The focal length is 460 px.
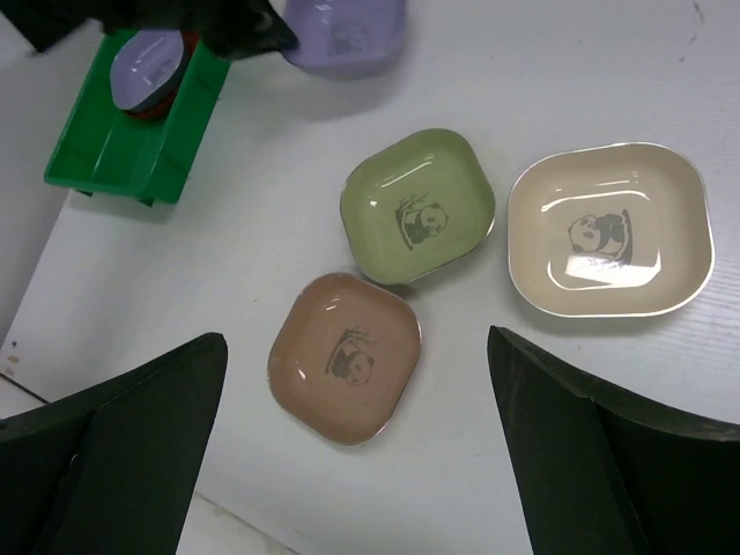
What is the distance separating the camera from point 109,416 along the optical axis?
0.274 ft

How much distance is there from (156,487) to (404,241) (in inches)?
14.94

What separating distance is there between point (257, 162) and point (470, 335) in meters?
0.353

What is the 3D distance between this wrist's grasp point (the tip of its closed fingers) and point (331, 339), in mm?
320

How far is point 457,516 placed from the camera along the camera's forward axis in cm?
37.4

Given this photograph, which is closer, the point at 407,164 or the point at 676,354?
the point at 676,354

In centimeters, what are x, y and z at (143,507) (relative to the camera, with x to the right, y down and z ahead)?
(-4.8, 4.8, 9.6)

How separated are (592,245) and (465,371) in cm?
15.3

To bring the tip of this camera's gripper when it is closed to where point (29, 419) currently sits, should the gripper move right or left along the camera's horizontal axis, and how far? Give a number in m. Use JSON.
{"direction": "left", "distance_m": 0.055}

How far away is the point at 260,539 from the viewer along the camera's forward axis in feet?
1.440

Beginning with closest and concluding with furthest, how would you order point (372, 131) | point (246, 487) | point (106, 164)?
point (246, 487) < point (372, 131) < point (106, 164)

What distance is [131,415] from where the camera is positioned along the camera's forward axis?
0.299ft

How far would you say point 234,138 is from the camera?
0.614 m

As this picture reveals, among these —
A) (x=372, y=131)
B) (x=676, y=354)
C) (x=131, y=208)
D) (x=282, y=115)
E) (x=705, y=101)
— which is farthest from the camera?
(x=131, y=208)

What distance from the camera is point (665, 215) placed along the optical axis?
36.4 cm

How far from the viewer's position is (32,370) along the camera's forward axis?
0.662 m

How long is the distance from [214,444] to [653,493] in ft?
1.645

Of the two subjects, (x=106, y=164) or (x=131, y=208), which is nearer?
(x=131, y=208)

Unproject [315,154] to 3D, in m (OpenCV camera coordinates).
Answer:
(-0.068, -0.151, 0.545)

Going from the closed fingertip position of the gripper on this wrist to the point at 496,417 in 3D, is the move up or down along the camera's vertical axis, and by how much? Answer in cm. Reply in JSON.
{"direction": "down", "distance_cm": 9.6}

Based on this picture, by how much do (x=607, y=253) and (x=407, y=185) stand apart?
0.202m

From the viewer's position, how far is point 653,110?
1.299 ft

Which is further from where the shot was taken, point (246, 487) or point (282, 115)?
point (282, 115)

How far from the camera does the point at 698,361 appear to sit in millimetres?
334

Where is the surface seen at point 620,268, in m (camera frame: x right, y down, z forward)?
(0.203, -0.010, 0.371)

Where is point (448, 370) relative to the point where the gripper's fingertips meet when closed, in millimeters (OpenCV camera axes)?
(73, 61, 261)

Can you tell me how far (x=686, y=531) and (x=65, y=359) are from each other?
0.752 meters
